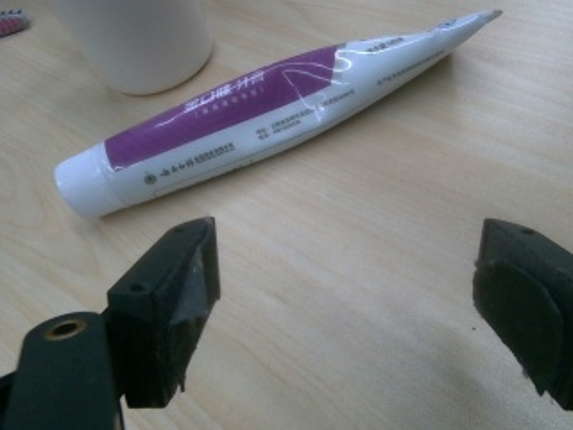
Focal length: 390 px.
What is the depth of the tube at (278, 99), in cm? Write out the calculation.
Actual span ≈ 3.6 cm
Edges: (264, 67), (298, 144)
Span in pixels = √((298 - 264)² + (144 - 67)²) = 84 px
Distance from the camera = focal length × actual span / span in pixels = 390 × 3.6 / 84 = 16.7 cm
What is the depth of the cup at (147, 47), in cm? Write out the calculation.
Actual span ≈ 6.7 cm
Edges: (81, 47), (212, 47)
Span in pixels = 212 - 81 = 131 px
Distance from the camera = focal length × actual span / span in pixels = 390 × 6.7 / 131 = 19.9 cm
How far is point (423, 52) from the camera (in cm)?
16.6
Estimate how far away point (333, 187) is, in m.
0.17
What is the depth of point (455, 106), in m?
0.18
